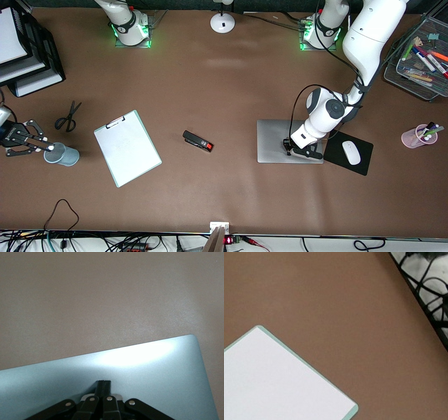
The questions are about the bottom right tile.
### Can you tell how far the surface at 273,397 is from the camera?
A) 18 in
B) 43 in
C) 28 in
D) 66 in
A)

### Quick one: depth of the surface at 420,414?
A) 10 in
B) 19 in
B)

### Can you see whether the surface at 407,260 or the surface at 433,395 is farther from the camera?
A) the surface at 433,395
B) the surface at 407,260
B)

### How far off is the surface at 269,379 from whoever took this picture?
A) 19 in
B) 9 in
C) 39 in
A)

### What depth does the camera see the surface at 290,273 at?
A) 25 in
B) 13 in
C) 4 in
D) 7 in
A)

